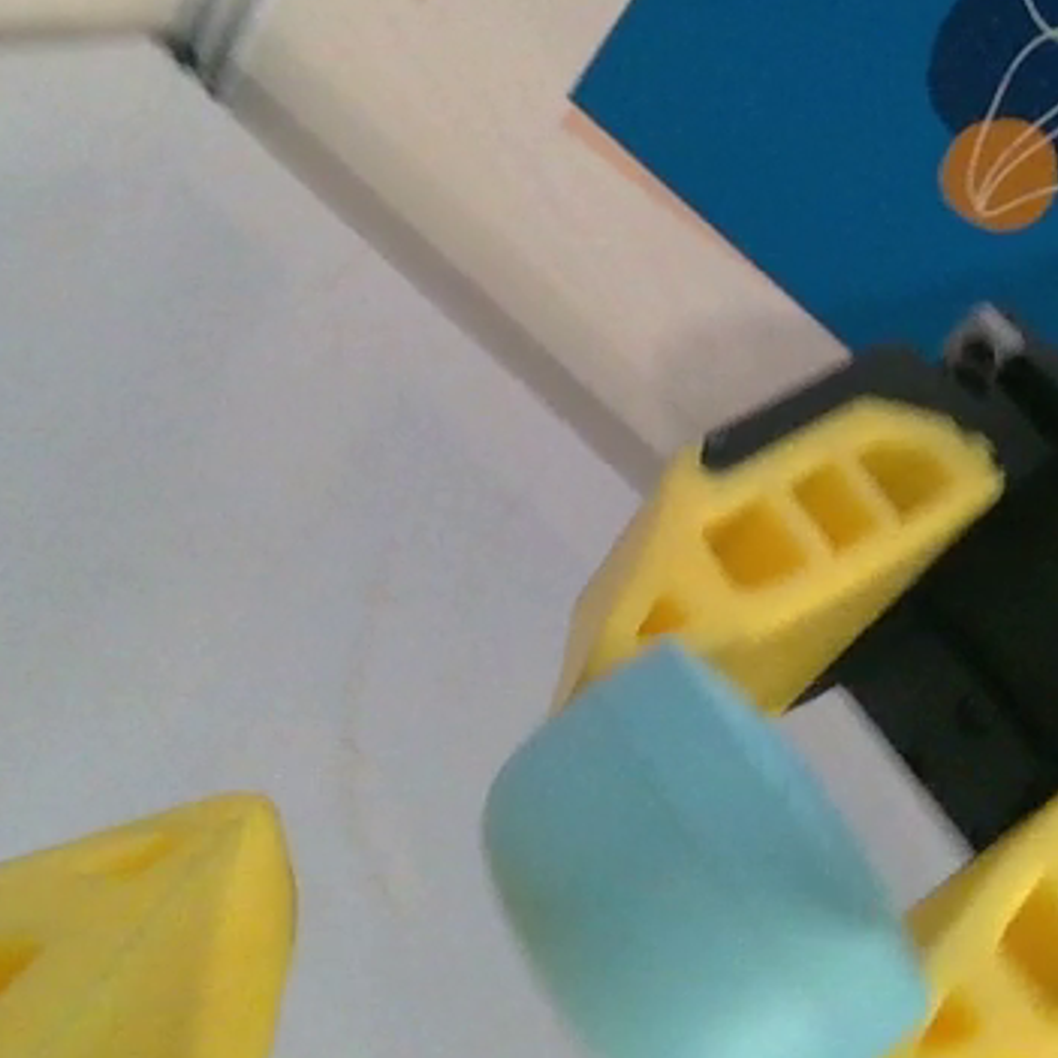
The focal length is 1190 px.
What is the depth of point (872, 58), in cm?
64.7
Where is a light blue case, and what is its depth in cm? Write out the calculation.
Pixel: (709, 929)
Opposite edges: (556, 998), (832, 808)
Size in the image = √((832 − 556)² + (998 − 808)²) = 335 px
Real size ≈ 2.5 cm
Distance from the camera = focal length × real size ÷ size in the image = 1190 × 2.5 ÷ 335 = 8.9 cm
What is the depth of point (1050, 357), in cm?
17.1
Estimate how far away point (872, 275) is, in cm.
68.3
